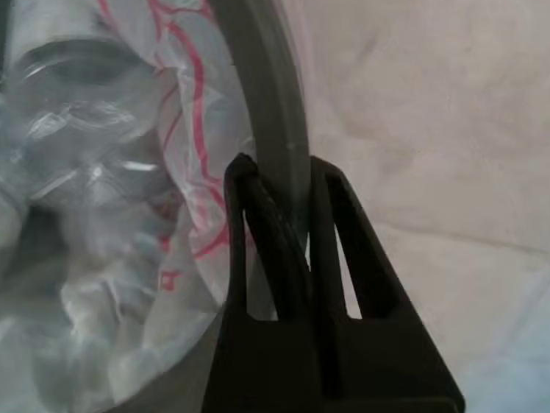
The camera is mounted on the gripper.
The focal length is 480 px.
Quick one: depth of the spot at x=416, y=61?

355 millimetres

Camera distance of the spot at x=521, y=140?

390 millimetres

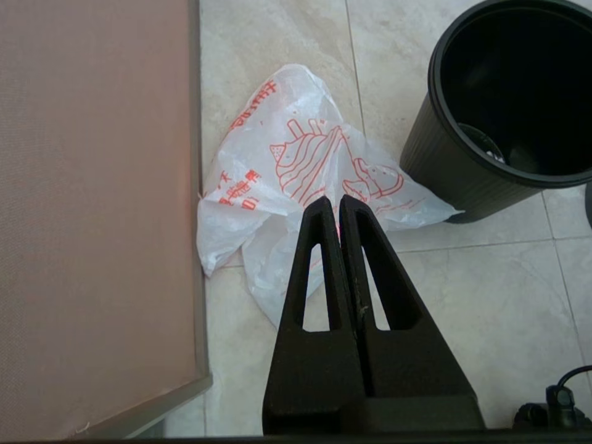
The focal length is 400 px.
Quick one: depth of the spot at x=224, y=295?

668 millimetres

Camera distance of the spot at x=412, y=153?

613 millimetres

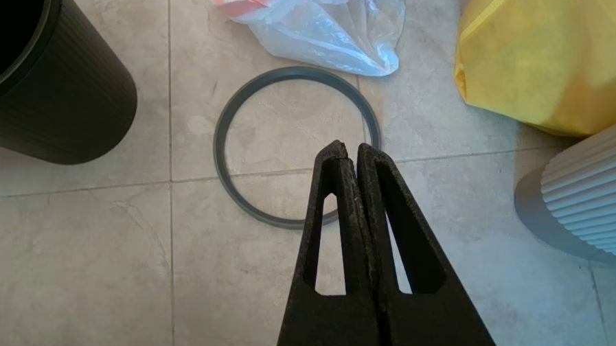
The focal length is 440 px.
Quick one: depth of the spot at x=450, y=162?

669 millimetres

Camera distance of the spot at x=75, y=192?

685 millimetres

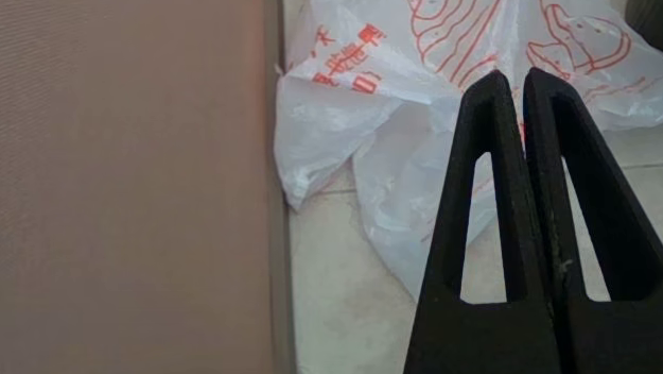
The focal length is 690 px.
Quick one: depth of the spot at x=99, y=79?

392 millimetres

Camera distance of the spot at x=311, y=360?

672 millimetres

